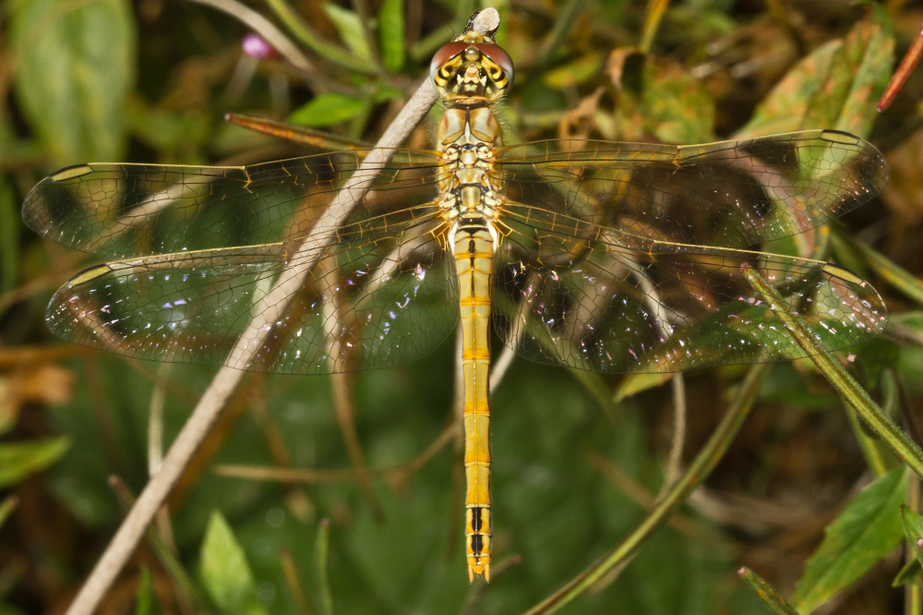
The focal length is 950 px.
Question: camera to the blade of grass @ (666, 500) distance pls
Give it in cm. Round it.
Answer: 7 centimetres

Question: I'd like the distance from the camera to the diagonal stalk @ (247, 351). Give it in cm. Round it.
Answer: 6 centimetres

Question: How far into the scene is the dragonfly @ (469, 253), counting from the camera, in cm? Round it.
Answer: 7 centimetres

